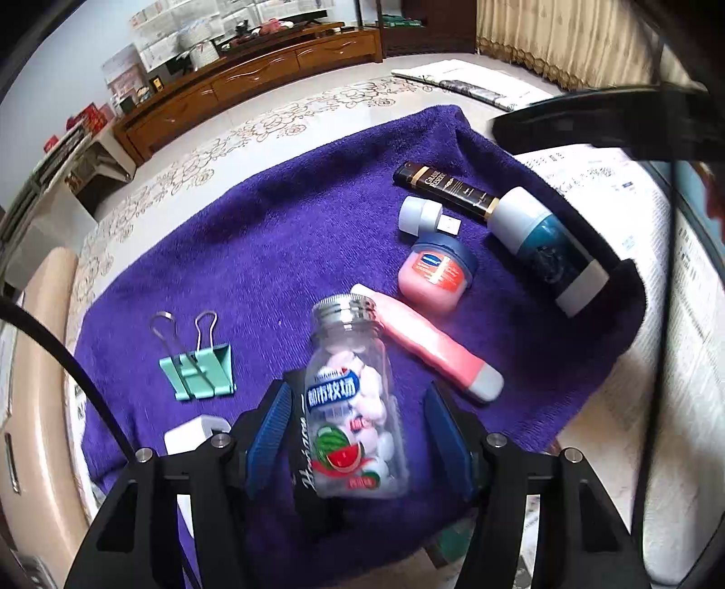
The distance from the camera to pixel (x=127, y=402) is 135 millimetres.
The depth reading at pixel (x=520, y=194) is 128 millimetres.
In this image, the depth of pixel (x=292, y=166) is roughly 164 millimetres.
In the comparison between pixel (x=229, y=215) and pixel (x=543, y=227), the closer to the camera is pixel (x=543, y=227).
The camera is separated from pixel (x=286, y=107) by 285 millimetres.
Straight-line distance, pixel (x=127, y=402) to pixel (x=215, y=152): 285 millimetres.
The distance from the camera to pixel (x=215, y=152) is 261 millimetres.
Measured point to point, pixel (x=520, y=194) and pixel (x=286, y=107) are 321 millimetres apart.
